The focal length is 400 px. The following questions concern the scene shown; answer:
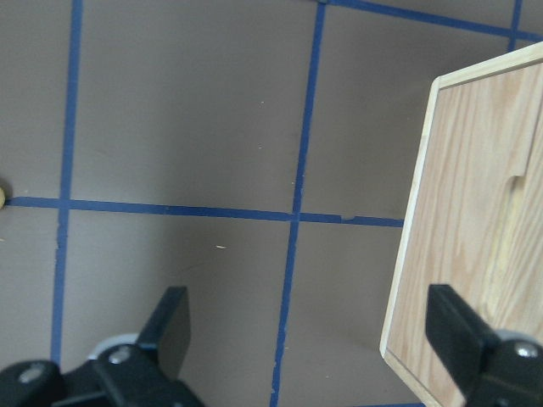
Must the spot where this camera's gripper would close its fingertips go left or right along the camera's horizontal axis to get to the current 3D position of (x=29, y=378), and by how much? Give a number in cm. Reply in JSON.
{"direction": "left", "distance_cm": 6.9}

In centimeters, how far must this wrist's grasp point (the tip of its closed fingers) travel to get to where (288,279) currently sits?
29.5

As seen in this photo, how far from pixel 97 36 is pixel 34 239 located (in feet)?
0.689

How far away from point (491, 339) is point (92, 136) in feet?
1.274

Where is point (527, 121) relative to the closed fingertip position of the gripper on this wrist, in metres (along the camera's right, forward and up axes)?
(0.184, 0.151, 0.102)

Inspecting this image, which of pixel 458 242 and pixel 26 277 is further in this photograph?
pixel 26 277

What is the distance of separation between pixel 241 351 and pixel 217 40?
33.9 cm

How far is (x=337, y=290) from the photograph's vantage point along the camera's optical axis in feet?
1.521

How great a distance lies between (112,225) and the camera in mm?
407

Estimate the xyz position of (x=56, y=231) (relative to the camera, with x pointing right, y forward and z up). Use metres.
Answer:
(-0.223, 0.398, -0.030)

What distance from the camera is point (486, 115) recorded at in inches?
14.02

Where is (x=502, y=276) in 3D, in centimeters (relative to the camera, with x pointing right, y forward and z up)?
(17.7, 31.3, -5.9)

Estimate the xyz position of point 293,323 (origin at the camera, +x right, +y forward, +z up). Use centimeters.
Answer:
(1.8, 45.8, -14.0)

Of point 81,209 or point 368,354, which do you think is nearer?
point 81,209

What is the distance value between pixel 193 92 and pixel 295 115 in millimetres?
110

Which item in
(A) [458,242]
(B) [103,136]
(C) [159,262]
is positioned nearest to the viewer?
(A) [458,242]

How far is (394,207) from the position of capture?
1.521 feet

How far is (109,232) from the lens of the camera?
40.8cm

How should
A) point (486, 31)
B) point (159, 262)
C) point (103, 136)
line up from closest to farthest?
point (103, 136)
point (159, 262)
point (486, 31)

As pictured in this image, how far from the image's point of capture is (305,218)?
445mm

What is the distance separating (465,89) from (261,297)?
30.4 centimetres

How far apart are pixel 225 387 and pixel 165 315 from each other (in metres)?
0.376

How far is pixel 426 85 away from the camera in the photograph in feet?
1.481

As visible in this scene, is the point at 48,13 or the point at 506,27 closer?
the point at 48,13

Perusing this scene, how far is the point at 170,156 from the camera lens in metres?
0.410

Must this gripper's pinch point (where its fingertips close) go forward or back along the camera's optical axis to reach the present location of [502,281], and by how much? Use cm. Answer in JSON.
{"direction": "forward", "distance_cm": 15.3}

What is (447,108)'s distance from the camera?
1.369 feet
